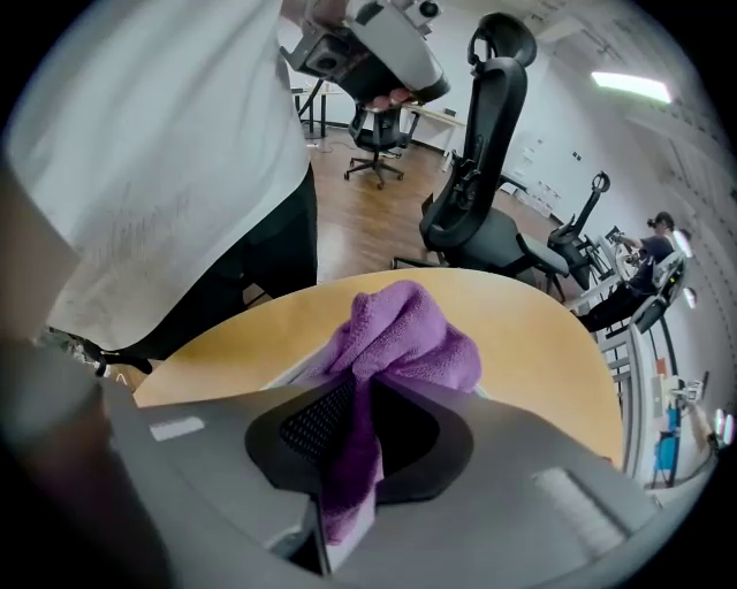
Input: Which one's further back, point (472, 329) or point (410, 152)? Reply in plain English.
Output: Measured from the camera, the farther of point (472, 329) and point (410, 152) is point (410, 152).
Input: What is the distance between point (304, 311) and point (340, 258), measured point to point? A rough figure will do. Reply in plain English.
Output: The straight-line distance between point (304, 311) and point (340, 258) is 959 mm.
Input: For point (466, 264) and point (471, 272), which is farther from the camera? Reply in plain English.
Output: Of the two, point (466, 264) and point (471, 272), the farther is point (466, 264).
